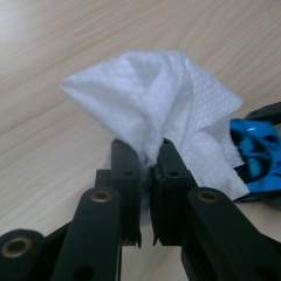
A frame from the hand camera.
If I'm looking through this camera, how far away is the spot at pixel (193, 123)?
about 0.101 m
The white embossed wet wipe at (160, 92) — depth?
about 0.090 m
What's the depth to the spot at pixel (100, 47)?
about 0.248 m
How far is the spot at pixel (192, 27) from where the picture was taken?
about 0.295 m
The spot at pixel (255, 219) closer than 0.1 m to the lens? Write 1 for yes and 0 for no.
0
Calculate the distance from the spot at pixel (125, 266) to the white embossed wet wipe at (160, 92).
about 0.128 m
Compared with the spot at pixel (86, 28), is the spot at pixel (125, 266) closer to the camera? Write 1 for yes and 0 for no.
1
